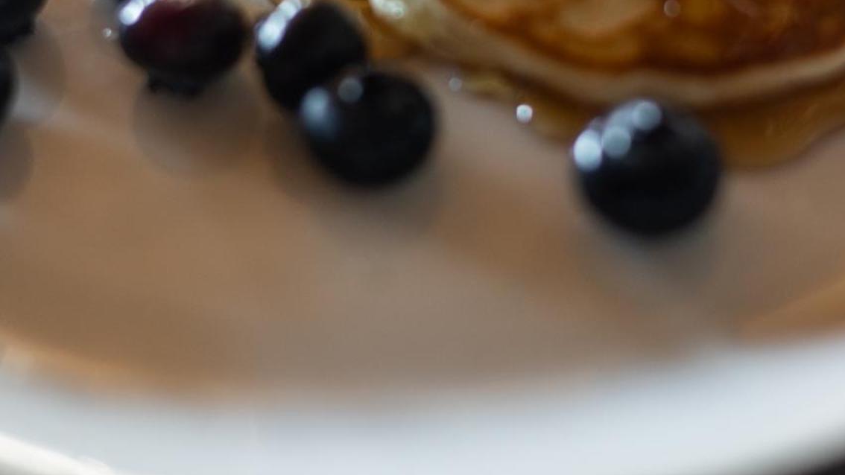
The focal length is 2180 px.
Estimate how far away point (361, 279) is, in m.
0.233
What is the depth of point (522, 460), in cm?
21.5
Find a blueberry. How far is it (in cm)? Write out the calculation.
Position in the image: (647, 167)
Endpoints: (573, 145), (716, 188)
Apparent size = √((716 - 573)² + (188 - 145)²) = 149 px
Real size ≈ 1.6 cm
Depth = focal length · real size / apparent size = 2180 · 1.6 / 149 = 23.4 cm
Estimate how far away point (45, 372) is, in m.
0.225
